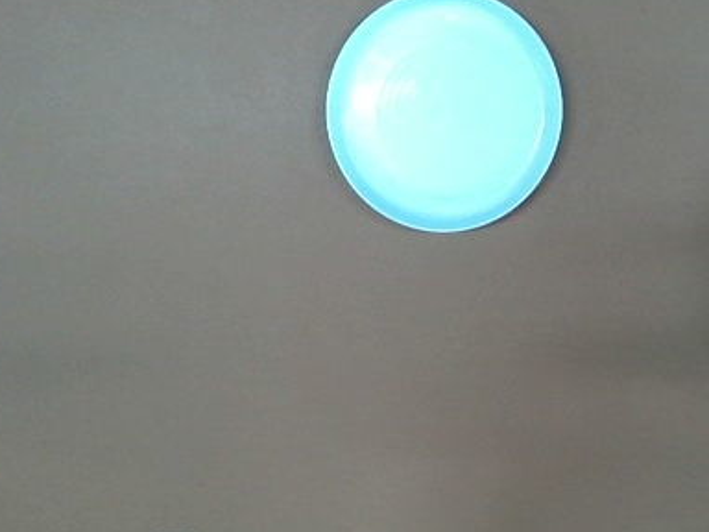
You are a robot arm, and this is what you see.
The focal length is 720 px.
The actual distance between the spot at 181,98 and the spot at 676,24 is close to four hundred millimetres.
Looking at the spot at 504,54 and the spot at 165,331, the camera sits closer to the spot at 504,54.
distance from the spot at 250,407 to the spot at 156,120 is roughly two hundred fifty-nine millimetres
